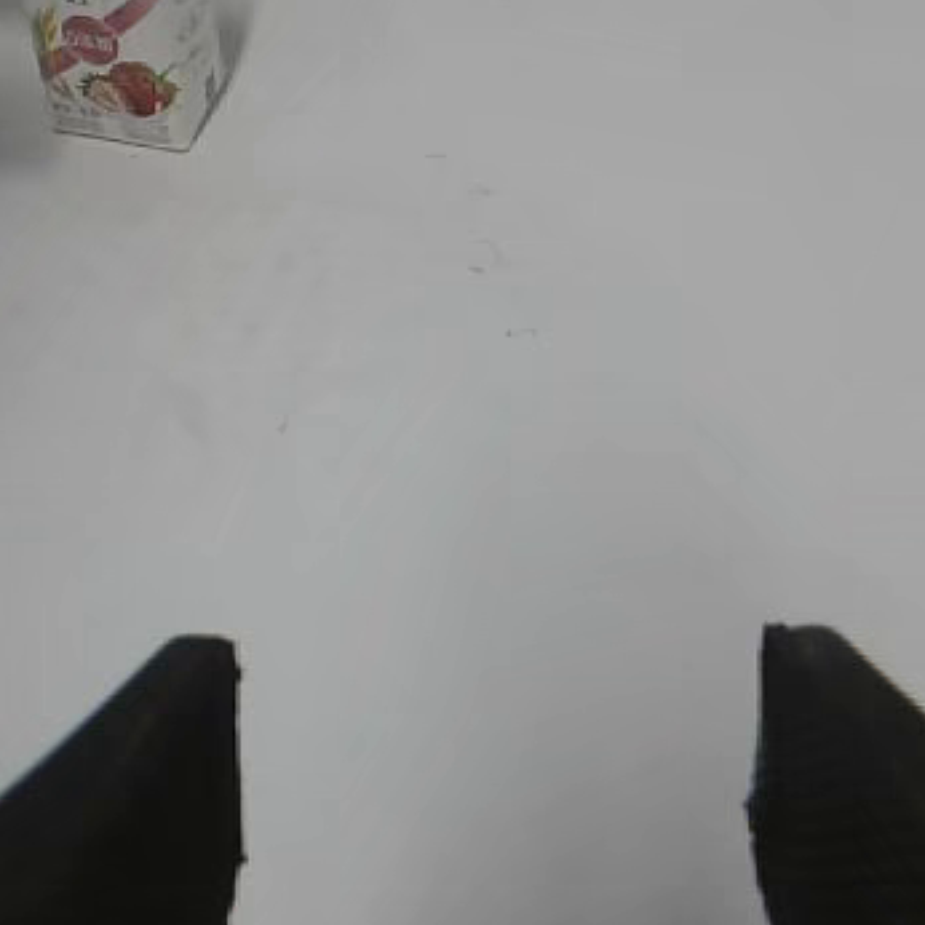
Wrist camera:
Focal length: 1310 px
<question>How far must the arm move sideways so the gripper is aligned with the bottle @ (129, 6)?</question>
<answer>Best guess: 120 mm left.</answer>
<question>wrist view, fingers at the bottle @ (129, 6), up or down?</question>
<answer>The answer is up.</answer>
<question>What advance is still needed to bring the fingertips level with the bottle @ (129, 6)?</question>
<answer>Still 373 mm.</answer>
